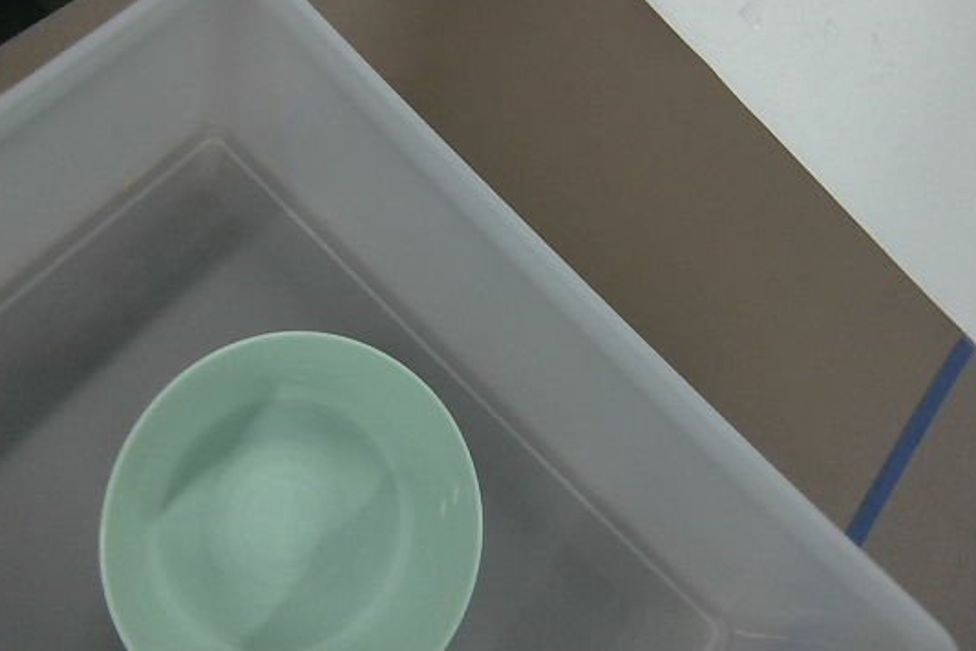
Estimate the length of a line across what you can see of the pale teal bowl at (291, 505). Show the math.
Physical size ≈ 11.9 cm
Edges: (106, 499), (479, 499)
Apparent size = 479 - 106 = 373 px
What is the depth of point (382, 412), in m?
0.311
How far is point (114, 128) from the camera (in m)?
0.281
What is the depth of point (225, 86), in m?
0.314
